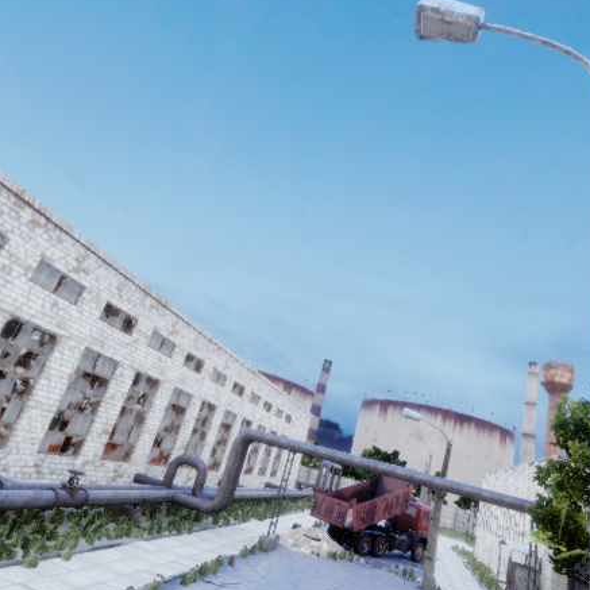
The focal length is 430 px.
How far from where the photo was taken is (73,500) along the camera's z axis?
16820 millimetres

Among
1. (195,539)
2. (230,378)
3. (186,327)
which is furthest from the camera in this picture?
(230,378)

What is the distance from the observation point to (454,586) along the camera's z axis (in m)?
24.9

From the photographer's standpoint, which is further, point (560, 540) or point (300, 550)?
point (300, 550)

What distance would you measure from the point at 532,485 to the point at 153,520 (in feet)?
70.6

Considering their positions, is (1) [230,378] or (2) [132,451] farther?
(1) [230,378]

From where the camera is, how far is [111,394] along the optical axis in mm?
24464

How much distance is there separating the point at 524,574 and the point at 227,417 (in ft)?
88.2

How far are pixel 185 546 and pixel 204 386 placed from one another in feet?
52.2

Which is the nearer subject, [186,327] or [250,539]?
[250,539]

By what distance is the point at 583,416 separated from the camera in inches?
652

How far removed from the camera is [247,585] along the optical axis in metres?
15.5

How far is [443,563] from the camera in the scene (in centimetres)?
3280

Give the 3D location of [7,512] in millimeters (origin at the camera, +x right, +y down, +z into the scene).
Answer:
(-10725, 8191, 17021)

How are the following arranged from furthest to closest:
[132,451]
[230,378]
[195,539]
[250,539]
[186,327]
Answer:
[230,378] → [186,327] → [132,451] → [250,539] → [195,539]

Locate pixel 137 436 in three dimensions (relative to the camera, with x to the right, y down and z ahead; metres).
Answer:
(-9.65, 8.80, 27.44)

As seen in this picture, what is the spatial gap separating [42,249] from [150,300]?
785 cm

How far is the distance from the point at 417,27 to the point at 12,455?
2199cm

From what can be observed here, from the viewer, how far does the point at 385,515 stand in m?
27.9

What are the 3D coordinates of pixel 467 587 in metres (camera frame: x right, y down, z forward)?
(10.52, 17.77, 25.55)

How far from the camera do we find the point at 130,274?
78.7 feet

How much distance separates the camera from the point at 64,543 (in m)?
14.1

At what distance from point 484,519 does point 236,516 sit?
1120 inches
